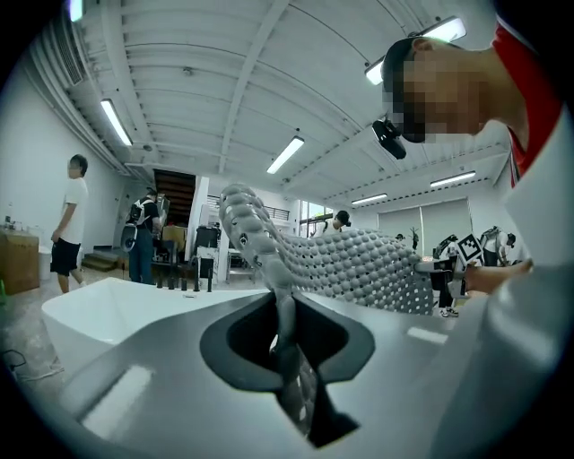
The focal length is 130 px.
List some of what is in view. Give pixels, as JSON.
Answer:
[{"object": "white bathtub", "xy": [107, 309]}, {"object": "bystander", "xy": [70, 223]}]

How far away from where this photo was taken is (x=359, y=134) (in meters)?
2.741

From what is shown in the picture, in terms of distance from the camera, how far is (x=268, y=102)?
2.160 m

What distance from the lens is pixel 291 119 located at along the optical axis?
8.668ft
